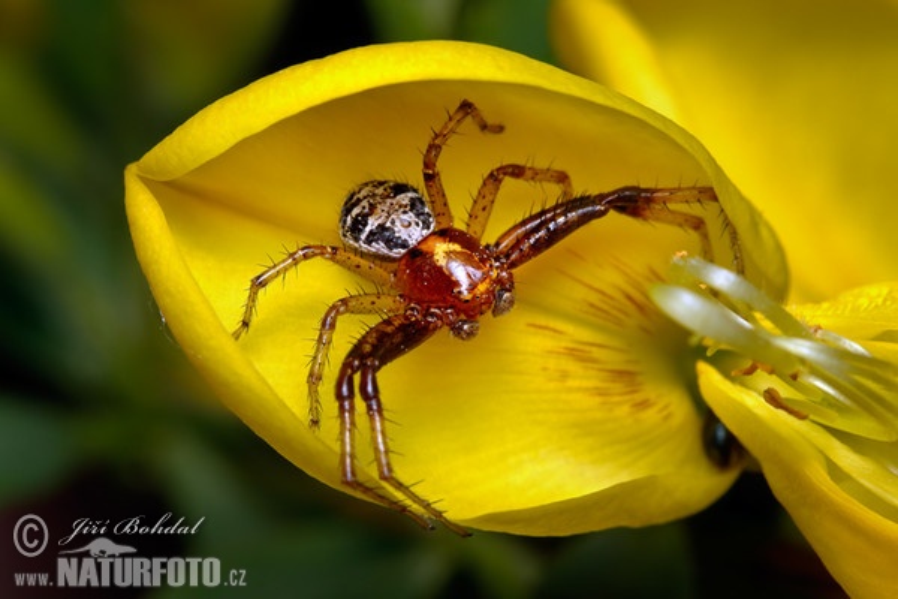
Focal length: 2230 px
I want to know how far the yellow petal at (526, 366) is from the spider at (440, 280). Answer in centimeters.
0.8cm.

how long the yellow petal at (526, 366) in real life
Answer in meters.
0.015m.

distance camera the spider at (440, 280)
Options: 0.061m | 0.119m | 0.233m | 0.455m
0.061m

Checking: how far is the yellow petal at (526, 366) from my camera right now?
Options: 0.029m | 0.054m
0.054m

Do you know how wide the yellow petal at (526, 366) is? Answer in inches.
0.4in.

